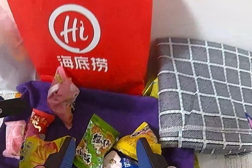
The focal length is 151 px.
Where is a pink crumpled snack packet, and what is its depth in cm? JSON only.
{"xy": [62, 94], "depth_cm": 24.7}
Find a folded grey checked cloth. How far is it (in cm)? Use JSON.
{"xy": [215, 94], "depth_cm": 22.5}
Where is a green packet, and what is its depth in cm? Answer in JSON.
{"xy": [97, 145], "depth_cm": 20.3}
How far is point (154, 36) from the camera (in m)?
0.296
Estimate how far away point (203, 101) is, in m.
0.219
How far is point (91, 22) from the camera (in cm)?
18.6
